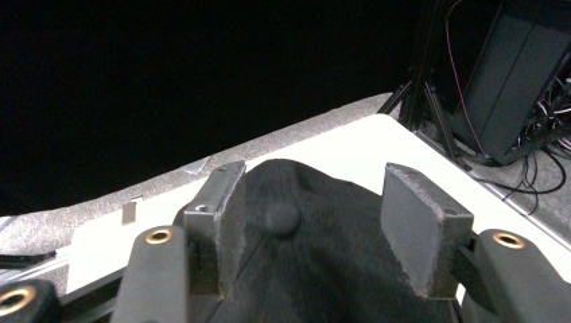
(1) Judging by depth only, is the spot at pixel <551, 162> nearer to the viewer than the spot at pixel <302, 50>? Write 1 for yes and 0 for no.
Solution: 0
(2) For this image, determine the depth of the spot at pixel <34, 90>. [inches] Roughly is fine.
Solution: 34
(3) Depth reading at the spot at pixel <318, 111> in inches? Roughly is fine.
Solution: 52
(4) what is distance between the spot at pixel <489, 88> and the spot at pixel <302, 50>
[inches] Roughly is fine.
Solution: 31
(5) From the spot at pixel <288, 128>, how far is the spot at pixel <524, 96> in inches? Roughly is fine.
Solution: 38
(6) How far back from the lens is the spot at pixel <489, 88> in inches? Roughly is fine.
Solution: 46
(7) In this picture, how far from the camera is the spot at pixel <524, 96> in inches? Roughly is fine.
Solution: 43
